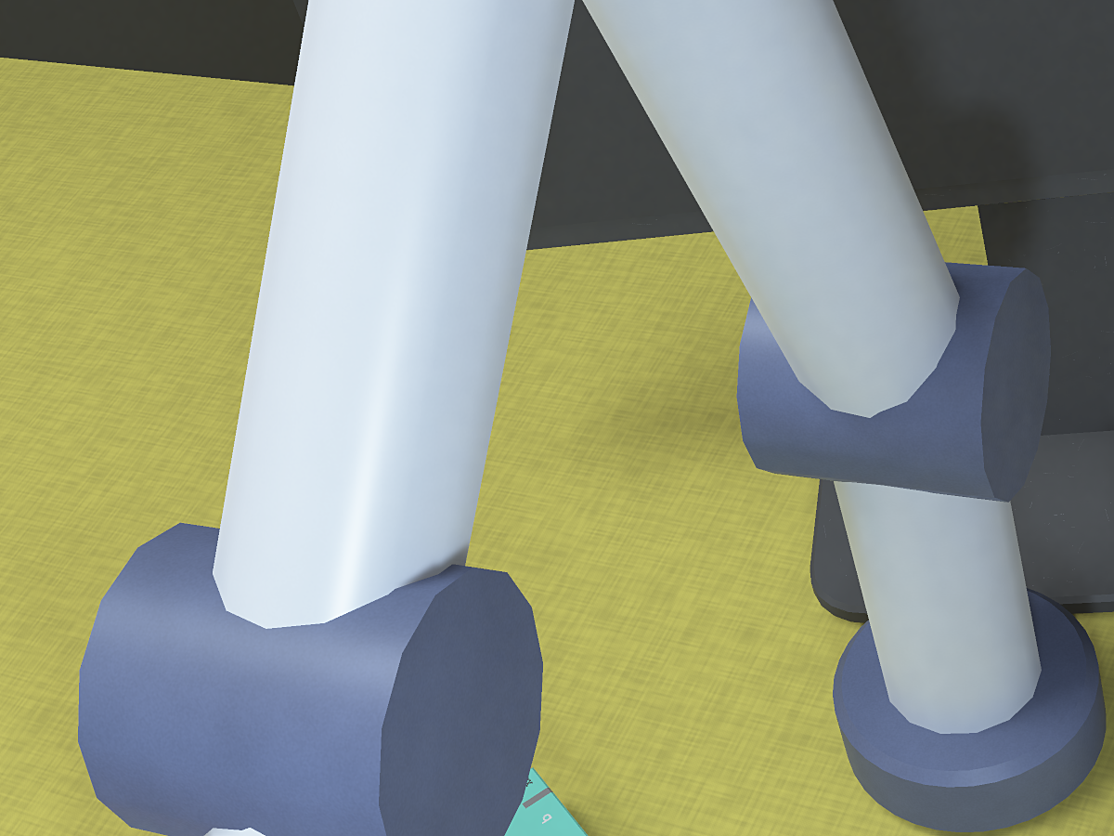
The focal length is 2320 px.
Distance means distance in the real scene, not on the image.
Input: If I drew a straight line from the spot at pixel column 800, row 608 to the spot at pixel column 343, row 288, how long would it be? A rough figure will do. Answer in a sentence.
Output: I get 483 millimetres.
Input: Range to the spot at pixel column 830, row 576? A rough figure will do. Tell me briefly.
Output: Estimated at 933 millimetres.
Input: Work out how far the spot at pixel column 471, row 312 is from the camera's viewpoint. A rough figure will do. Tell me briefly.
Output: About 496 millimetres.
Input: Is the distance from the camera to the spot at pixel column 800, row 608 smaller than the distance from the camera to the spot at pixel column 343, row 288? (yes/no)
Output: no
Input: From where the camera is, is the spot at pixel column 961, row 801 the more distant one compared to the spot at pixel column 227, row 758? (yes/no)
Output: yes
Input: Estimate the camera's range to the spot at pixel column 229, row 514. A rough figure will do. Tell me briefly.
Output: Estimated at 517 millimetres.
Input: Distance between the spot at pixel column 227, row 758 and the spot at pixel column 229, row 514 please
A rough figure will do. Answer in a sentence.
Output: It's about 54 millimetres.
